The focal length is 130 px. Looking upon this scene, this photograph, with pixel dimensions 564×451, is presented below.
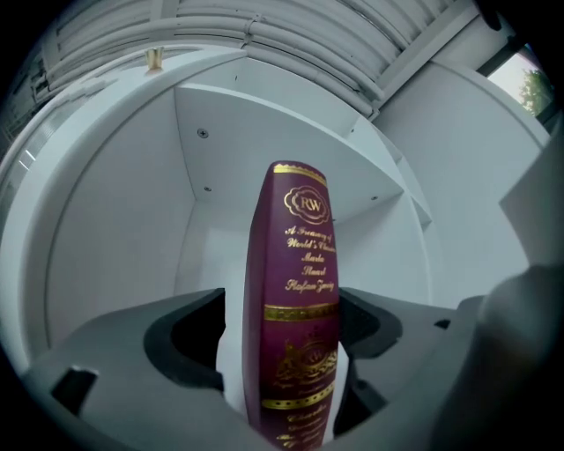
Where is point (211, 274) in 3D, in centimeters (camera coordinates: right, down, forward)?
(-14.3, 10.0, 24.0)

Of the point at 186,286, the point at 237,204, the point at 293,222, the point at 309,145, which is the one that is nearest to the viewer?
the point at 293,222

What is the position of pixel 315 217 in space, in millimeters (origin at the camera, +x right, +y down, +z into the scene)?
(18, -4, 71)

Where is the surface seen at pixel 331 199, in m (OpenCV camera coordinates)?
(0.101, -0.051, 0.258)

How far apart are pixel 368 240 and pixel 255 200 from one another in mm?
269

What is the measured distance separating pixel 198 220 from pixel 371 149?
1.535 feet

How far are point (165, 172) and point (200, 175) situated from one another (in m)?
0.080

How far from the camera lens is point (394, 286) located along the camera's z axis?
0.195 m

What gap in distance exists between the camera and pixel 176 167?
0.149 meters

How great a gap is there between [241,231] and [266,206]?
0.224m

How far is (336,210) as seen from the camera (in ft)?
0.978

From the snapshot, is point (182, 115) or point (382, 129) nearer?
point (182, 115)

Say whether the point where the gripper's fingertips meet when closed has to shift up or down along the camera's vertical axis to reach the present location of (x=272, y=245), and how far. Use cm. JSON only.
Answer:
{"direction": "up", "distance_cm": 4.2}

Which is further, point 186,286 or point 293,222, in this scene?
point 186,286

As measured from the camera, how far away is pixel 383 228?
0.794 ft

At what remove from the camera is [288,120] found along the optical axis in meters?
0.122

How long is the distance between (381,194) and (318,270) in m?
0.257

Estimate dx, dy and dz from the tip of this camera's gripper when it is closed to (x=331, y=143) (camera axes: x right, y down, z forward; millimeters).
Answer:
(53, -154, 34)

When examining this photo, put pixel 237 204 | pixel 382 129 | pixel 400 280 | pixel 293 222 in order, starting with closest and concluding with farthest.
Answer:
1. pixel 293 222
2. pixel 400 280
3. pixel 237 204
4. pixel 382 129

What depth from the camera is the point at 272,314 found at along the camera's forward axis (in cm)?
5.3

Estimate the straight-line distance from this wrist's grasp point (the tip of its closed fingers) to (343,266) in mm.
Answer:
272

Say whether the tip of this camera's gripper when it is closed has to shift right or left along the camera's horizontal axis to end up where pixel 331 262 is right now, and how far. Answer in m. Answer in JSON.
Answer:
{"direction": "right", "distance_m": 0.020}

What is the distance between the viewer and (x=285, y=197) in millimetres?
72

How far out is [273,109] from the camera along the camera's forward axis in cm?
11.1

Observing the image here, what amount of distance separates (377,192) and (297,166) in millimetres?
226

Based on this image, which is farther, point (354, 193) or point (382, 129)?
point (382, 129)

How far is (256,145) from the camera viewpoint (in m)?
0.153
